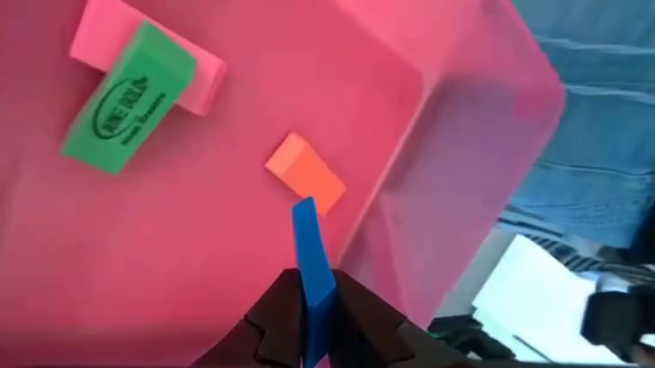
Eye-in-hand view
the green eraser near (130, 101) width (real)	0.02 meters.
foreground pick, the green eraser near (130, 101) vs the blue eraser near (311, 272)	The blue eraser.
the green eraser near (130, 101) tip-to-tip length	0.05 meters.
